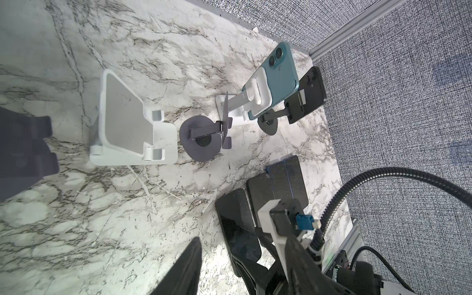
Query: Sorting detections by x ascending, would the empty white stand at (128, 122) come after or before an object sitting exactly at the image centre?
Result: before
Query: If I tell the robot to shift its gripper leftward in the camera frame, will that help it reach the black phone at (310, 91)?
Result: no
